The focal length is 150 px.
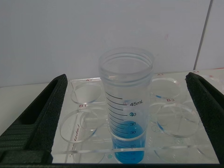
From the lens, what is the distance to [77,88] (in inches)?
11.47

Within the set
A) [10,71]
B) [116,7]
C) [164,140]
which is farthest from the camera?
[10,71]

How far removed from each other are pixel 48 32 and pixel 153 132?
0.23 m

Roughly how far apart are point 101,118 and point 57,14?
6.96 inches

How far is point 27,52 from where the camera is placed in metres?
0.28

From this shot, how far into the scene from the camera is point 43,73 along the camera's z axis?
31.3cm

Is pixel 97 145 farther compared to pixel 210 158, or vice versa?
pixel 97 145

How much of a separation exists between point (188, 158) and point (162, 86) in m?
0.12

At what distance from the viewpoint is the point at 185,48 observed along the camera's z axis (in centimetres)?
25.9

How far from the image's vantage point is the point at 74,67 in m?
0.30

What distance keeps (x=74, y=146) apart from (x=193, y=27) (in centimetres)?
25.3

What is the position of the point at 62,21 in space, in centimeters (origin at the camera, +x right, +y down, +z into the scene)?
(-7.9, -10.1, 24.0)

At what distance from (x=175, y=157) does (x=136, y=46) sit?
6.98 inches

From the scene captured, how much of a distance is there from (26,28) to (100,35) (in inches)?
4.86

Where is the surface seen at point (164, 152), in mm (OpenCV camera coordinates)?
(62, 81, 176)

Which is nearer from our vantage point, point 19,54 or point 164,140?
point 164,140

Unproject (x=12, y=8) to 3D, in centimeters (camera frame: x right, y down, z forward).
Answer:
(-15.4, -11.7, 23.1)

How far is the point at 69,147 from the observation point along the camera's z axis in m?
0.20

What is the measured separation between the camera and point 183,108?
0.23 m

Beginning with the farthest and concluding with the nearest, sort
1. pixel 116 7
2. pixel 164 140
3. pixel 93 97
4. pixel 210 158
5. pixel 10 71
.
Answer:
1. pixel 10 71
2. pixel 93 97
3. pixel 116 7
4. pixel 164 140
5. pixel 210 158

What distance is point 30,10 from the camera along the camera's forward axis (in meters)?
0.23

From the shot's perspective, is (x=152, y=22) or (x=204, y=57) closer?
(x=152, y=22)

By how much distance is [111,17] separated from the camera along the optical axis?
23.4 centimetres
